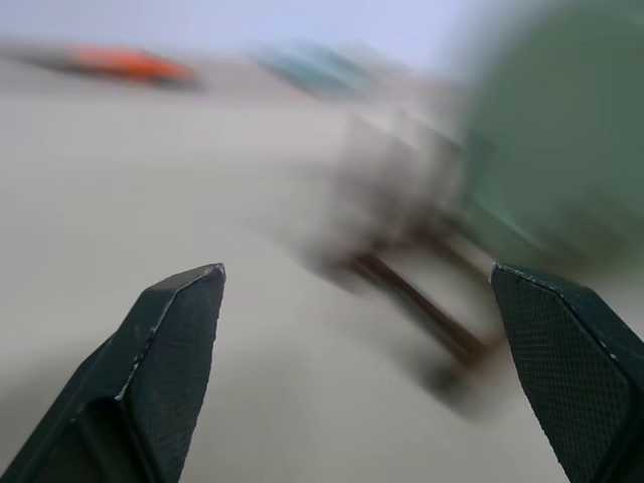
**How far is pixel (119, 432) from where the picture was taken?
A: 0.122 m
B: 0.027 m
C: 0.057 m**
C

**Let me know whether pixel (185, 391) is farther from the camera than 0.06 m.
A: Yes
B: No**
A

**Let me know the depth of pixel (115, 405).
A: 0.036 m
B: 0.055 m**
B

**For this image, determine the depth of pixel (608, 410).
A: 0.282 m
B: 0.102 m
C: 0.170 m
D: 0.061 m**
D

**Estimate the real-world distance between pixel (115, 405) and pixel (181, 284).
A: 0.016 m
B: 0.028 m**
B

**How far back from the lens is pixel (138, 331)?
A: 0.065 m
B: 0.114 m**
A

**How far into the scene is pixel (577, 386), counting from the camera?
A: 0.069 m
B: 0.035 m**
A

